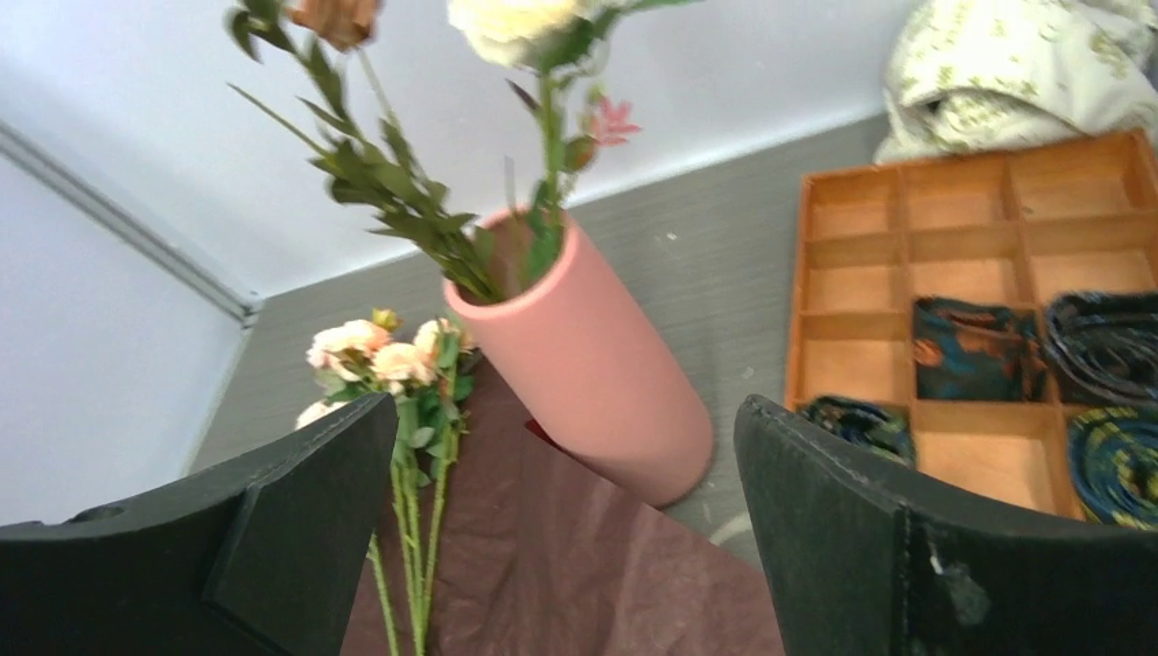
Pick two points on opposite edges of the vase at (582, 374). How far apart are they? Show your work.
True span ≈ 10.2 cm
Endpoints: (530, 412), (652, 324)
Apparent span = √((652 − 530)² + (412 − 324)²) = 150 px
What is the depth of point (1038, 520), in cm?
7.0
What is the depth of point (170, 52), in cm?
68.0
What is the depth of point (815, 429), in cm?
11.5
